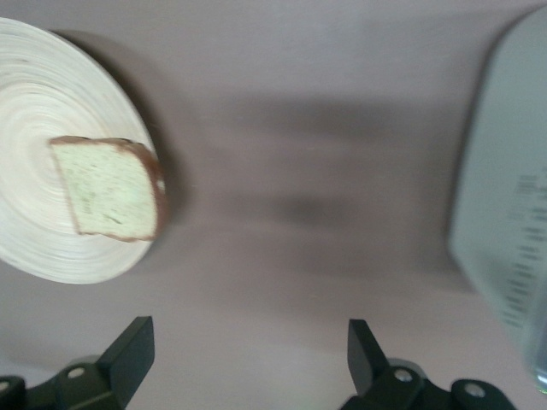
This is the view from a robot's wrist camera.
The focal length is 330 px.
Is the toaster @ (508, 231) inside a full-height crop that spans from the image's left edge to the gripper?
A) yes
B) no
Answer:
B)
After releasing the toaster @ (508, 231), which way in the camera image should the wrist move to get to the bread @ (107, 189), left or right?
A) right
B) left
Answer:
B)
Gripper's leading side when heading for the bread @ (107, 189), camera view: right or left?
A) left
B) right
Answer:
A)
